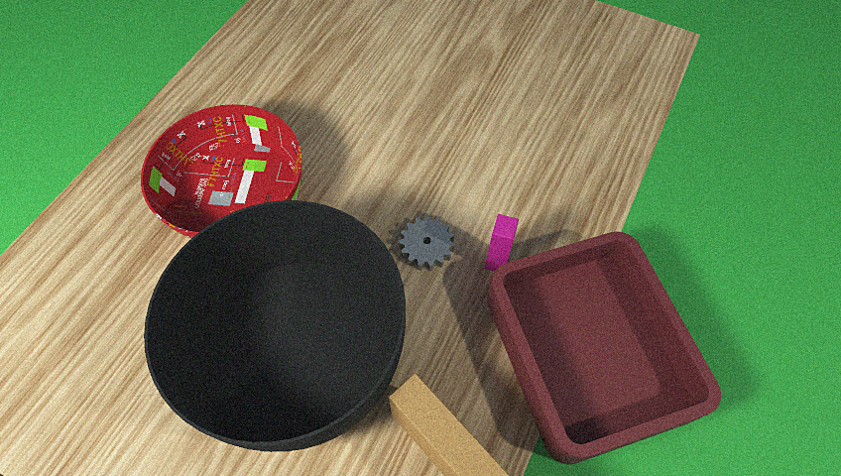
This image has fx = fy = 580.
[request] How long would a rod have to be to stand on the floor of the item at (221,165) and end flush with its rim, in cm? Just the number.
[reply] 3.5
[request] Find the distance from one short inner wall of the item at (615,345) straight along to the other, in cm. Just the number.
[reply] 11.6
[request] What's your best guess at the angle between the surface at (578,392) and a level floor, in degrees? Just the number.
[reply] 0
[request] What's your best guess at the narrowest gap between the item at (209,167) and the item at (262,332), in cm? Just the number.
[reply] 0.8
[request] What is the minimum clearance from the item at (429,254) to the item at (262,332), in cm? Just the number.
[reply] 2.9
